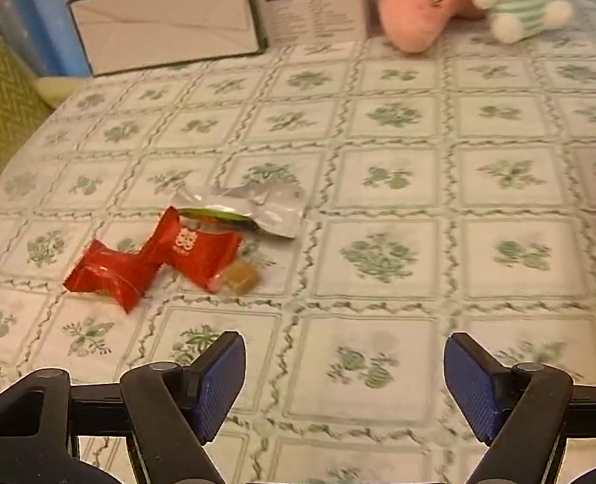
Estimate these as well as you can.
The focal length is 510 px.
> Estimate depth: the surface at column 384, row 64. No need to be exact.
55 cm.
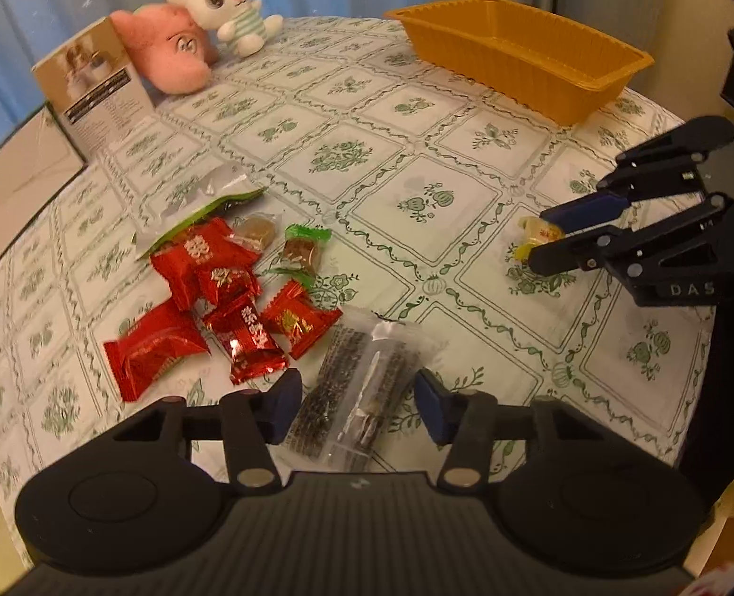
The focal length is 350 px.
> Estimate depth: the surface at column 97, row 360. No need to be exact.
20 cm.
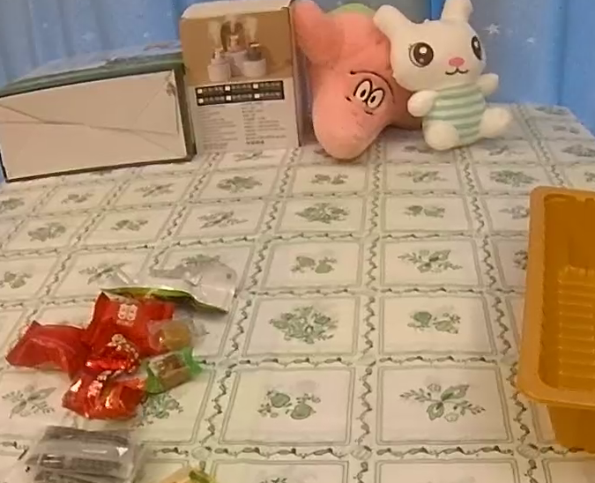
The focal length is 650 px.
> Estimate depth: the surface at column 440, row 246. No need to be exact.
58 cm.
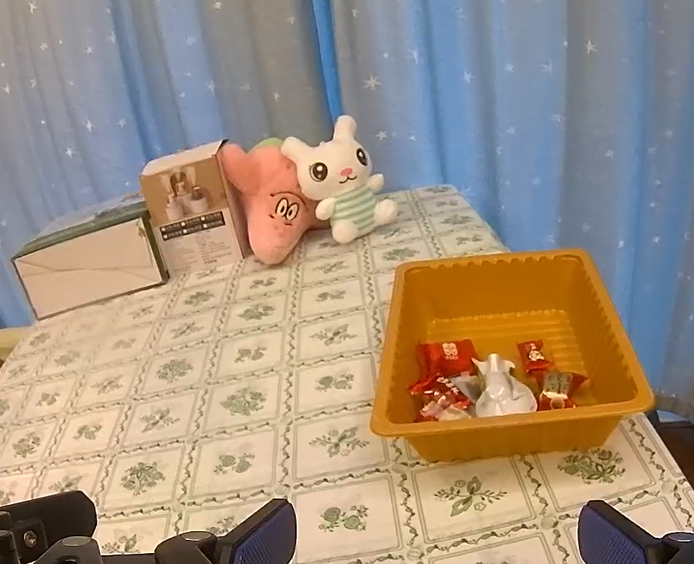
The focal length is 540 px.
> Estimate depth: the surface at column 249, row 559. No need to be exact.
10 cm.
